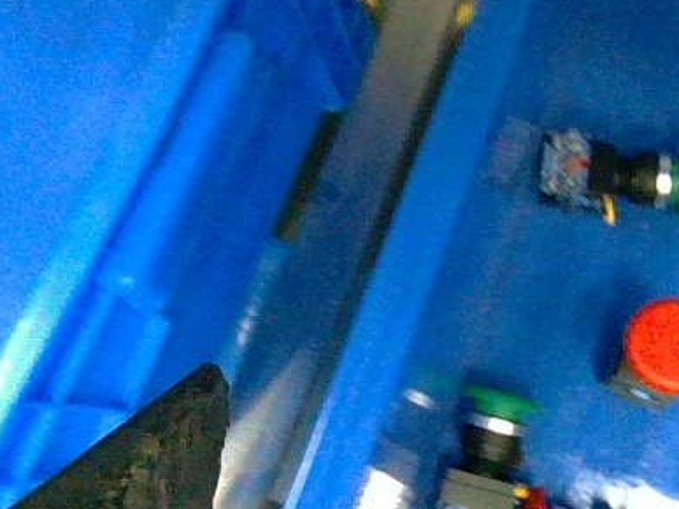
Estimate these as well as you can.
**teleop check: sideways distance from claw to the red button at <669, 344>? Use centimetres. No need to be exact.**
right by 8 centimetres

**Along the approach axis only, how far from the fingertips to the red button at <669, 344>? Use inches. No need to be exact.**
approx. 5 inches

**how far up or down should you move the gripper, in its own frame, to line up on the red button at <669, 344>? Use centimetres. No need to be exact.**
down by 10 centimetres

